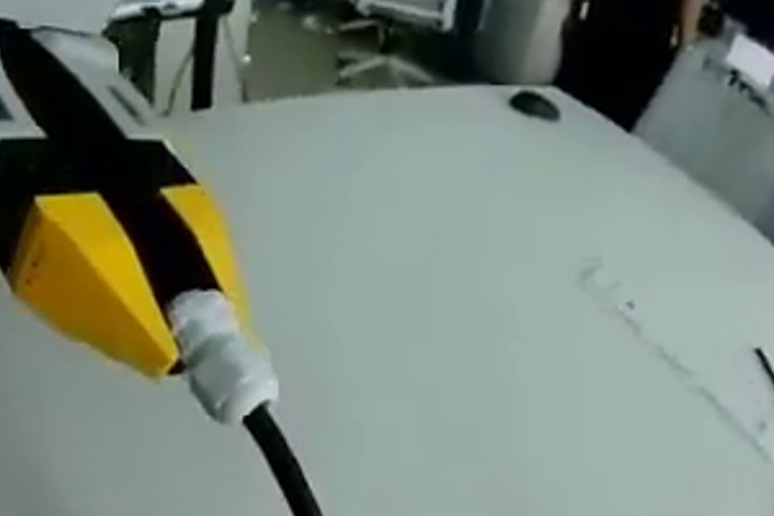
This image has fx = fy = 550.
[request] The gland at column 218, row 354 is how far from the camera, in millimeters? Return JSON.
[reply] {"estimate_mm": 121}
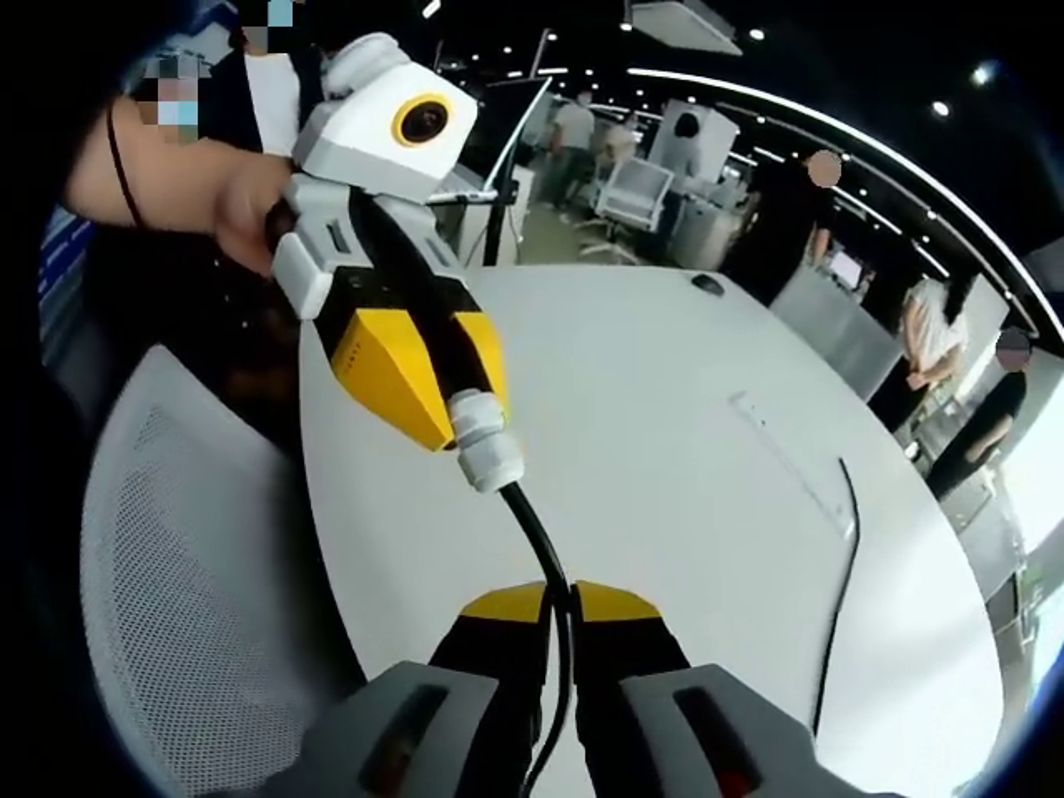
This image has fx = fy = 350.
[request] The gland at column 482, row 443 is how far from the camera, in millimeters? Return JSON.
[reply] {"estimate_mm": 102}
